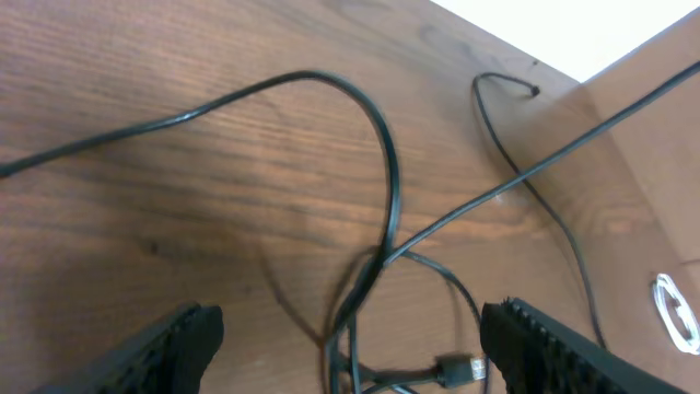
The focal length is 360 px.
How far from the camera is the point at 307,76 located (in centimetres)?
28.4

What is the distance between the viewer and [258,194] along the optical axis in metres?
0.213

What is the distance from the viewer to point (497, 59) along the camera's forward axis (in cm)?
55.2

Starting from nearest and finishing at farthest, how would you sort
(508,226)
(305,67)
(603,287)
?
(305,67) < (508,226) < (603,287)

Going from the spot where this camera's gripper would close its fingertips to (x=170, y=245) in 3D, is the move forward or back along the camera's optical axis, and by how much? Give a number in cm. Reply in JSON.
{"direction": "forward", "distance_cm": 7.8}

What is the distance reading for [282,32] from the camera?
288mm

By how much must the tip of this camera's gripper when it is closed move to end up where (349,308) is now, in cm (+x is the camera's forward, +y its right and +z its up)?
(11.5, -0.1, -3.2)

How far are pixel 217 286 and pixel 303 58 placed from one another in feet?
0.638

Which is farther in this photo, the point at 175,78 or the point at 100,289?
the point at 175,78

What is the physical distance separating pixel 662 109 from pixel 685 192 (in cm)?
16.3

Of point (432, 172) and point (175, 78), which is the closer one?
point (175, 78)

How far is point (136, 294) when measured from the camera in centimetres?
15.7

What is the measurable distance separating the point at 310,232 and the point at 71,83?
148 millimetres

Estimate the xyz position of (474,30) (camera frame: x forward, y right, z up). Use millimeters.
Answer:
(549, 188, 260)

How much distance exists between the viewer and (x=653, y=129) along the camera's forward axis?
0.688m

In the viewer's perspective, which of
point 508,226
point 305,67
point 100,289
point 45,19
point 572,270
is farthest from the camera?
point 572,270

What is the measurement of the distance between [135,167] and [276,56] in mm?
141

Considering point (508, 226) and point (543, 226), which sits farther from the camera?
point (543, 226)

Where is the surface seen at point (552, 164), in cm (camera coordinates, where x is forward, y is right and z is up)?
(49.6, 28.1, 4.6)

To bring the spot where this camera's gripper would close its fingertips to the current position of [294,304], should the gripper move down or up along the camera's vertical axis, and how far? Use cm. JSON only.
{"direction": "down", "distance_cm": 2.6}

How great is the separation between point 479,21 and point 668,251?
543mm

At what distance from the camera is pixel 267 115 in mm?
243

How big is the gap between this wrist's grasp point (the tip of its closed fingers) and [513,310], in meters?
0.042

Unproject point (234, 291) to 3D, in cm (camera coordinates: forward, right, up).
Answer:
(18.2, -6.1, -4.8)

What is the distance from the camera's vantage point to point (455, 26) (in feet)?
1.675

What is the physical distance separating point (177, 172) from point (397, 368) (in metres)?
0.173

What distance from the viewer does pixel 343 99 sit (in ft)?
0.973
